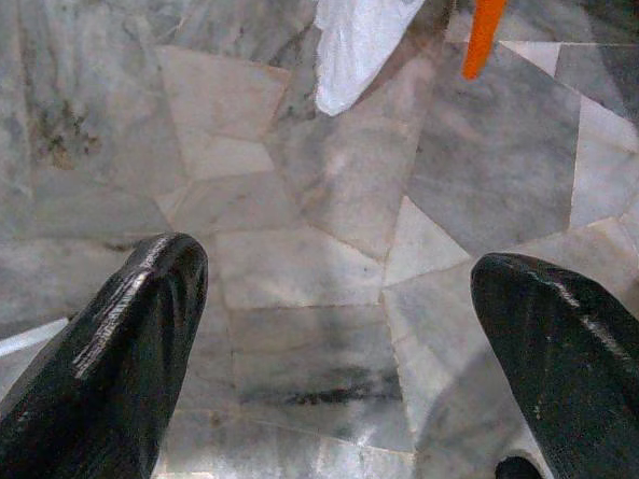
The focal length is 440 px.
Which is the far one, the point at (467, 441) or the point at (611, 26)? Reply in plain English. Ranking the point at (467, 441) and the point at (611, 26) by depth, the farther comes out as the point at (611, 26).
Does the gap between the lens and the point at (246, 446) exceed 400 mm? Write 1 for yes and 0 for no. 1
Tell me the distance between the camera and the point at (78, 234). Reply in plain English. The point at (78, 234) lies at roughly 869 mm from the camera.
Along the viewing direction, how far away is the point at (372, 323)? Reply in plain English. By my estimate, the point at (372, 323) is 771 mm from the camera.
How far away from the viewer does the point at (575, 221) sit? Reply in plain English. The photo places the point at (575, 221) at a depth of 853 mm.
The point at (290, 282): more than 400 mm from the lens or not? Write 1 for yes and 0 for no. 1
